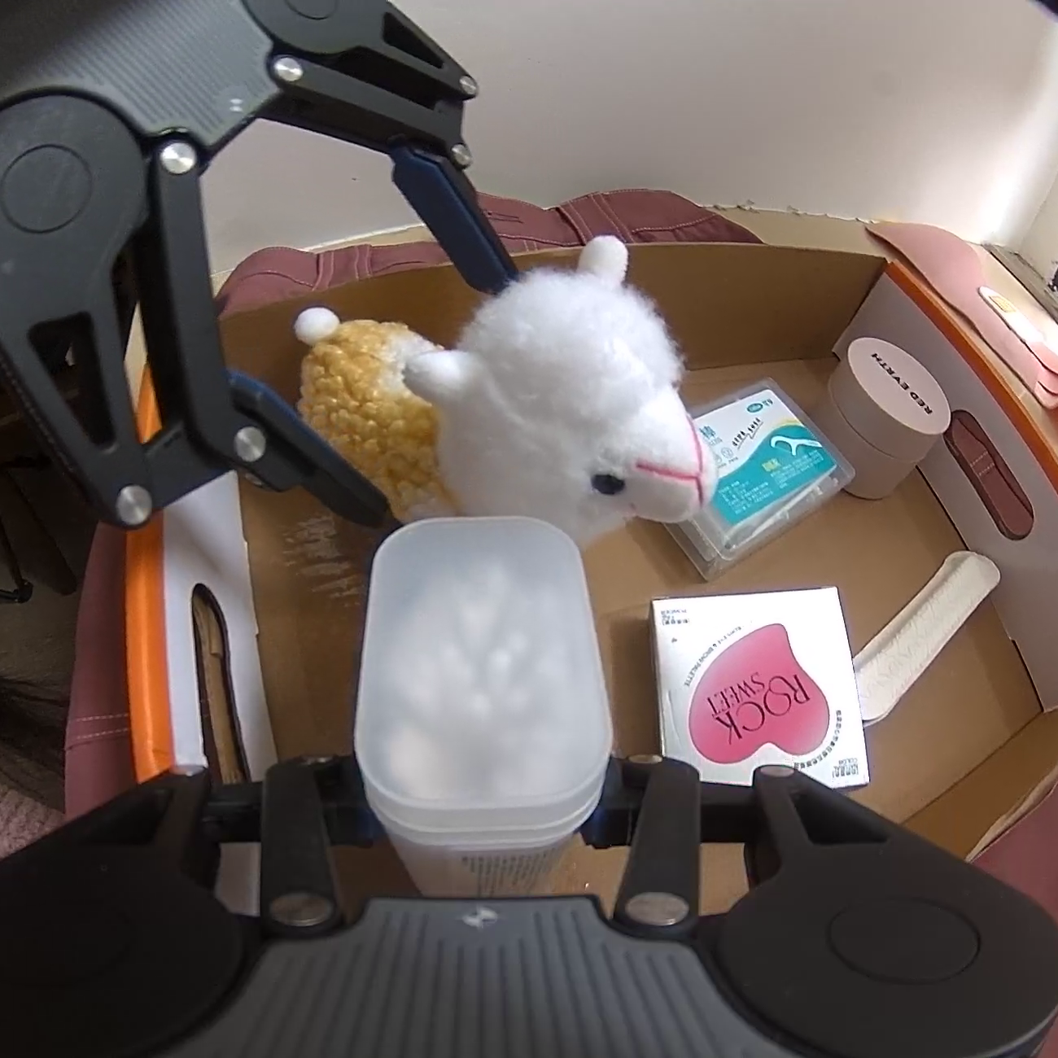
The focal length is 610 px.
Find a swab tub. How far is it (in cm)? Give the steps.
Position in the image: (483, 652)
Opposite edges: (355, 706), (609, 706)
Size in the image = 609 - 355 = 254 px
Real size: about 4.0 cm
Distance from the camera = focal length * real size / size in the image = 610 * 4.0 / 254 = 9.6 cm
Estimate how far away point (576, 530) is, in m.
0.13
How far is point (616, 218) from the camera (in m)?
0.30
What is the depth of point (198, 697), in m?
0.14
